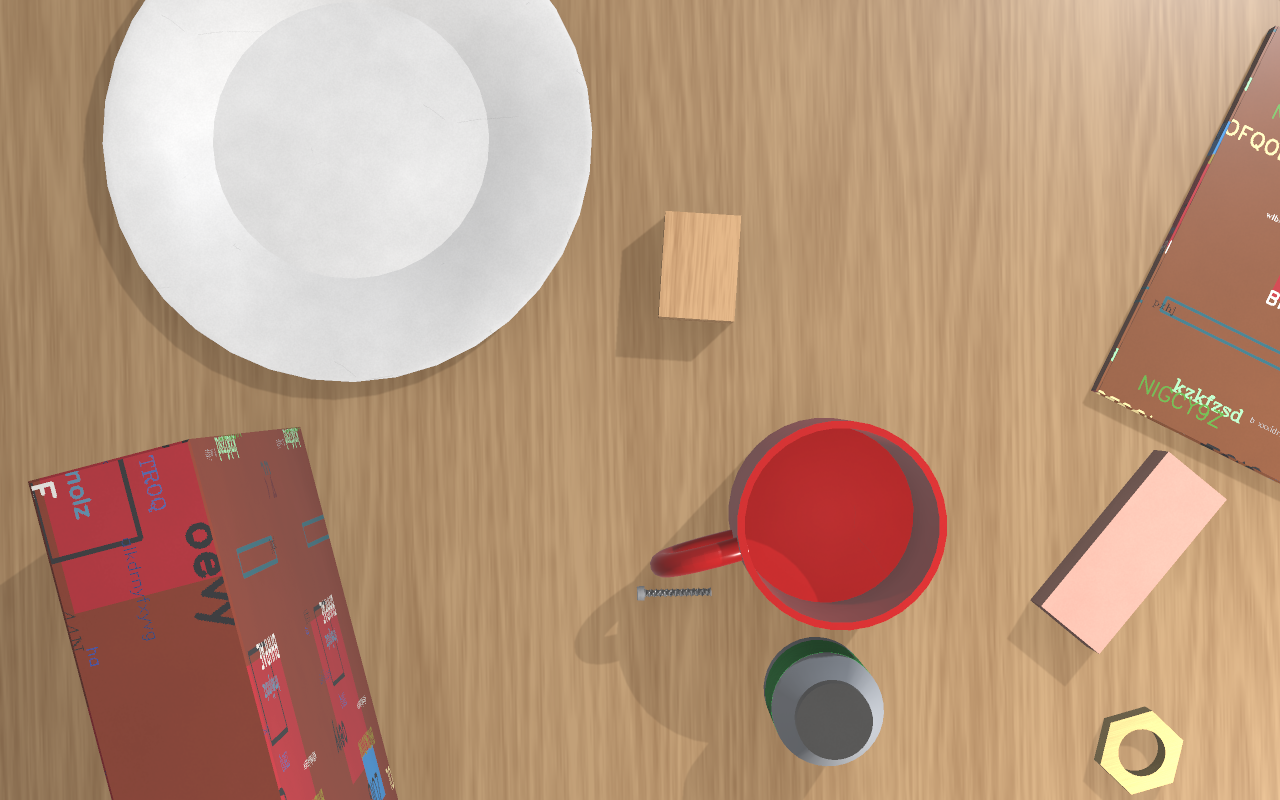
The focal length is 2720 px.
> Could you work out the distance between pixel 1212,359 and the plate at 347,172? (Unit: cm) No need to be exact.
approximately 38 cm
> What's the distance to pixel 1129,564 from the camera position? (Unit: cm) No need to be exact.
approximately 115 cm
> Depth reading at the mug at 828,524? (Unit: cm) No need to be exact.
approximately 118 cm
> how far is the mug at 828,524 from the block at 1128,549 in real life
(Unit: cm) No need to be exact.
approximately 13 cm
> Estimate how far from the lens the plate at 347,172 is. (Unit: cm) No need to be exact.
approximately 118 cm
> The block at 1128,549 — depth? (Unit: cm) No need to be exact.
approximately 115 cm
